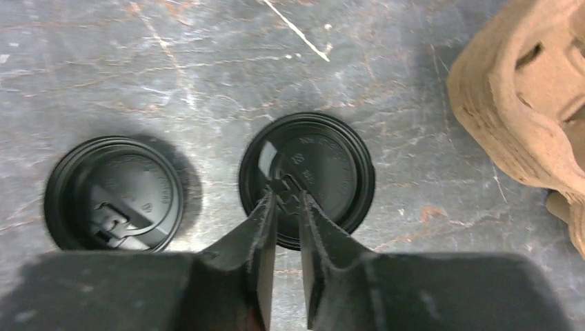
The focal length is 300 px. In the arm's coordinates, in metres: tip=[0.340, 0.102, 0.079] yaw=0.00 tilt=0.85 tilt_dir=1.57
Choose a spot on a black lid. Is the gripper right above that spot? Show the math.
Black lid: pixel (331, 165)
Spot straight below the gripper: (289, 187)
Gap right in the image: about 0.030 m
Gap up in the image: about 0.015 m
Image right, in the arm's axes = (cos(yaw), sin(yaw)) = (cos(0.00), sin(0.00)) = (1.000, 0.000)
Image up, in the arm's axes = (-sin(yaw), cos(yaw)) = (0.000, 1.000)
Move = gap right * image right + gap up * image up = 0.030 * (1.000, 0.000) + 0.015 * (0.000, 1.000) = (0.030, 0.015) m
New position = tip + move = (0.340, 0.102) + (0.030, 0.015) = (0.370, 0.117) m
Length of the move = sqrt(0.030^2 + 0.015^2) = 0.034 m
Lined up (within 0.02 m)? 0.034 >= 0.02, so no
